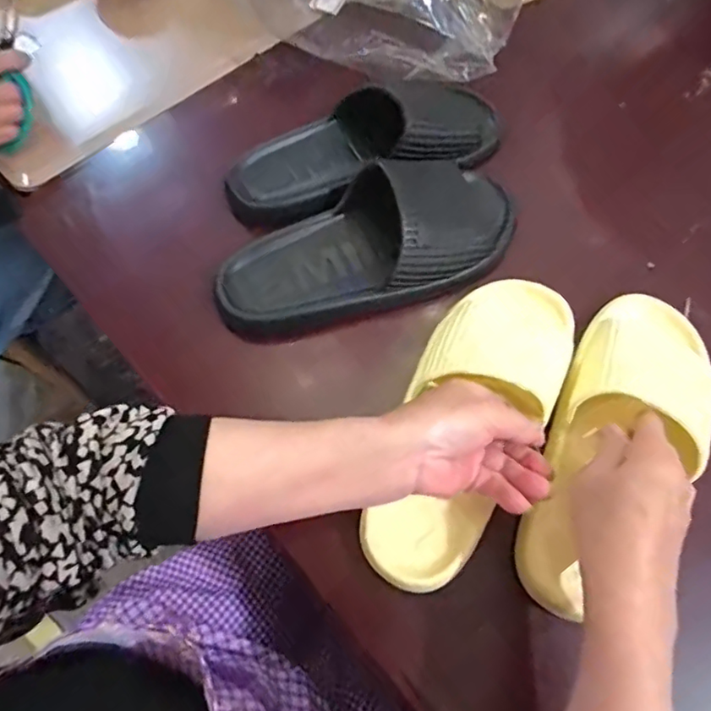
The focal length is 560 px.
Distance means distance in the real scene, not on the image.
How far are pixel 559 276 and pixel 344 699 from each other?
1.503 feet

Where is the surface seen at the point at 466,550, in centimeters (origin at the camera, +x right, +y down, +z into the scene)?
(7.8, 13.7, 39.6)

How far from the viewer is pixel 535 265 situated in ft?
1.839

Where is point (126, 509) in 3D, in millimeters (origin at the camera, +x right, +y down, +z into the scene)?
(-131, 88, 320)

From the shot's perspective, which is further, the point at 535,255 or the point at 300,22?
the point at 300,22

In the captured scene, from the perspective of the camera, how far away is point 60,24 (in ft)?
2.119

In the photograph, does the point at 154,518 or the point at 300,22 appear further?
the point at 300,22

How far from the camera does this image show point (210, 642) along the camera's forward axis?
1.709ft

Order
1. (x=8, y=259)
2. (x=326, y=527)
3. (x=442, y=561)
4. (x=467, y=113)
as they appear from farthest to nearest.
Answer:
1. (x=8, y=259)
2. (x=326, y=527)
3. (x=467, y=113)
4. (x=442, y=561)

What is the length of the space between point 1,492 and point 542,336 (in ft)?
1.323

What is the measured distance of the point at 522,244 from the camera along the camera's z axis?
1.867 feet

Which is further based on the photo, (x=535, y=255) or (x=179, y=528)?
(x=535, y=255)

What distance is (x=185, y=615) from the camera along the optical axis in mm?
531

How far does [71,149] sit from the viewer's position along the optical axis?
56.9 cm

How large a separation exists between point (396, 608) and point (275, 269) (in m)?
0.357

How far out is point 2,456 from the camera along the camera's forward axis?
314mm

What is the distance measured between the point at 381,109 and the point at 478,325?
217mm

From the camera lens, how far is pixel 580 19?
666 mm

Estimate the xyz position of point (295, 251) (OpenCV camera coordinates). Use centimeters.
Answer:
(-5.2, -9.1, 49.1)

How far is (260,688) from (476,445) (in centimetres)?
29.2

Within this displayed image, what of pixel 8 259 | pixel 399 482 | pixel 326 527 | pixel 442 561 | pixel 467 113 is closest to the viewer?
pixel 399 482

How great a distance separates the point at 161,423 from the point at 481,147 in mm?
404

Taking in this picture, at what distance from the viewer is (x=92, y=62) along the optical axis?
64.2 centimetres
